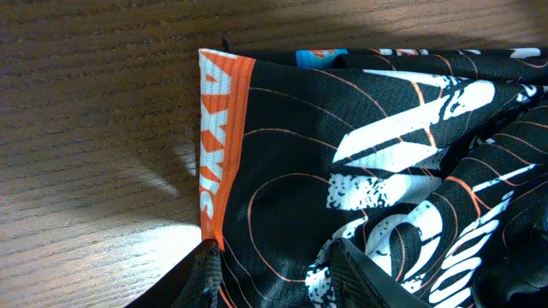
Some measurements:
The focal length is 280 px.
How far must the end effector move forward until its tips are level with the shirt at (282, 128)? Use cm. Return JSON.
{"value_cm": 0.6}

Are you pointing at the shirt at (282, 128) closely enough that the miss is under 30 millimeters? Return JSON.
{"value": false}

